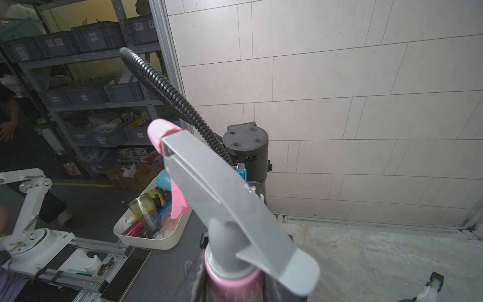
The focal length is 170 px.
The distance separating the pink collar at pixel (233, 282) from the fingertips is 2.1 centimeters.
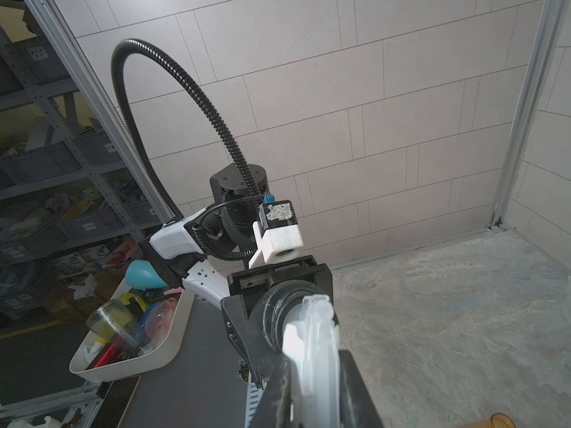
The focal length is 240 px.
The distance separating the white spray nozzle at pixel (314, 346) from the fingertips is 1.4 centimeters.
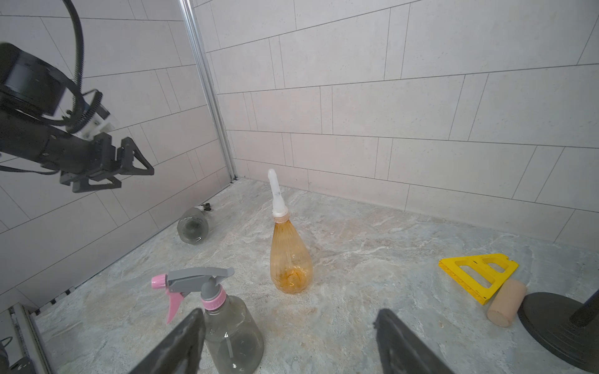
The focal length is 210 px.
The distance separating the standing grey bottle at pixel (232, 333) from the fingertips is 25.5 centimeters.
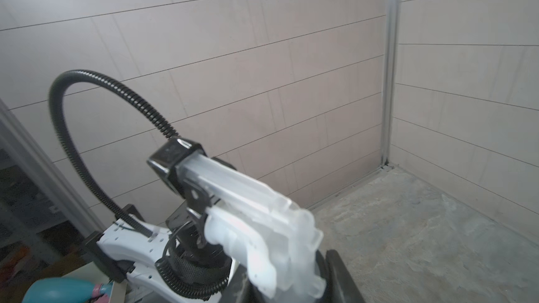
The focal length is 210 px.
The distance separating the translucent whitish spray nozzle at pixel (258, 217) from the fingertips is 2.6 centimeters.
